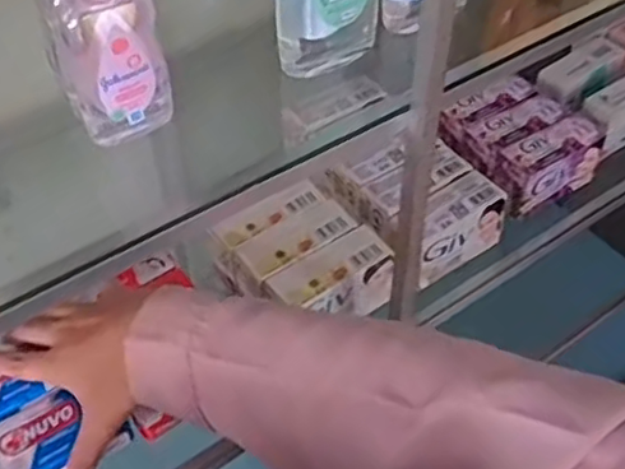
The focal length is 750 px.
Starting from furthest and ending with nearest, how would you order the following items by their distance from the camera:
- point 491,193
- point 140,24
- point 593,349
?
point 593,349
point 491,193
point 140,24

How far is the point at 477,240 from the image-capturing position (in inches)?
23.07

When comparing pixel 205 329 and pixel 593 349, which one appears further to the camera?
pixel 593 349

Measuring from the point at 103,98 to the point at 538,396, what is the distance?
0.761ft

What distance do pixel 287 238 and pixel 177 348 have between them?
15.3 centimetres

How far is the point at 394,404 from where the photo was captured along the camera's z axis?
360mm

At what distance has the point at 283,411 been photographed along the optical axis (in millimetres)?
397

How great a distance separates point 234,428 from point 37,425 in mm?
149

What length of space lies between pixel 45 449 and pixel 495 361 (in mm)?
291

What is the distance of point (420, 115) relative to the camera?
1.255 ft

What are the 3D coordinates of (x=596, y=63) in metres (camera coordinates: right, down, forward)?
(0.267, -0.163, 0.701)

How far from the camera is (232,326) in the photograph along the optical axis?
416 mm

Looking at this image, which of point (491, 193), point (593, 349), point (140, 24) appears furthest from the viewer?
point (593, 349)

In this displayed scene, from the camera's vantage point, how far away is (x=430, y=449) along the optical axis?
0.352m

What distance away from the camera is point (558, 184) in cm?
62.2

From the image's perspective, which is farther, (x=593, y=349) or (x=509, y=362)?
(x=593, y=349)

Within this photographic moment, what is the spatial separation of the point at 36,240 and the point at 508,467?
0.682m

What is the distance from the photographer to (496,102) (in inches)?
25.55

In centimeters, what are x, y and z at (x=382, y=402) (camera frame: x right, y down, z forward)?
(3.2, 7.7, 36.5)

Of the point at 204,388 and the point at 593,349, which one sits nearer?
the point at 204,388

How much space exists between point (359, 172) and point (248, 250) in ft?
0.390

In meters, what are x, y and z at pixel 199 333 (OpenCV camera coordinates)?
(-0.063, 0.053, 0.423)

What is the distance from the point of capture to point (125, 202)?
34.36 inches
